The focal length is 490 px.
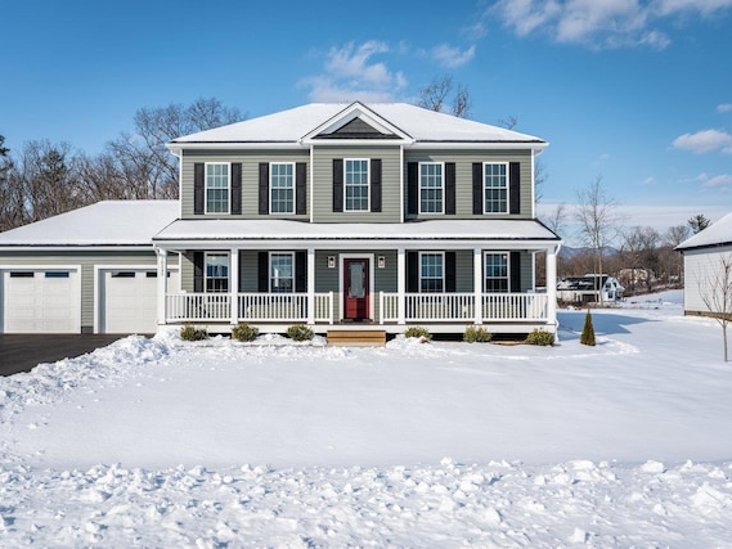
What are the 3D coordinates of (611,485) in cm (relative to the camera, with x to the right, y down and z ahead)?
(233, 200, 467)

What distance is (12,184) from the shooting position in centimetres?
3589

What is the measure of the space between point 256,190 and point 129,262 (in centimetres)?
513

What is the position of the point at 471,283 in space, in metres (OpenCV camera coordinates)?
(3.40, 0.28, 15.79)

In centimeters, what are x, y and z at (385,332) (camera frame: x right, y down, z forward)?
(56, 169, 1430)

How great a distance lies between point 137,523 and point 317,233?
1123 centimetres

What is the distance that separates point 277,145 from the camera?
15645 mm

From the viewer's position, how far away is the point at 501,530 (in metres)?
3.82

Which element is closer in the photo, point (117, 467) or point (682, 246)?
point (117, 467)

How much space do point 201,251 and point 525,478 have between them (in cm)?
1311

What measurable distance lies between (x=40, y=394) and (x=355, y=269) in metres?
9.45

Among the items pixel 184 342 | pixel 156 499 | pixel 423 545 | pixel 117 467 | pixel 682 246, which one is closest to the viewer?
pixel 423 545

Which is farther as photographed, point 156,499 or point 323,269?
point 323,269

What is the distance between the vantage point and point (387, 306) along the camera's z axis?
15.0 metres

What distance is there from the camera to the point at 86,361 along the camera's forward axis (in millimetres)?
10629

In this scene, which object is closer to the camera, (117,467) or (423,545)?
(423,545)

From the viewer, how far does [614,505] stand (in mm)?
4256

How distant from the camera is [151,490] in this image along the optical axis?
14.6 ft

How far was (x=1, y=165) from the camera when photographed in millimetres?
35446

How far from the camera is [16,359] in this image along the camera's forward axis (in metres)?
11.4

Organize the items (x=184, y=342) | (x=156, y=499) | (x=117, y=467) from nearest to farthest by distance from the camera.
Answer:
1. (x=156, y=499)
2. (x=117, y=467)
3. (x=184, y=342)

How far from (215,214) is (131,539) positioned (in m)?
13.4

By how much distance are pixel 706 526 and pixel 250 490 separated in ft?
12.6
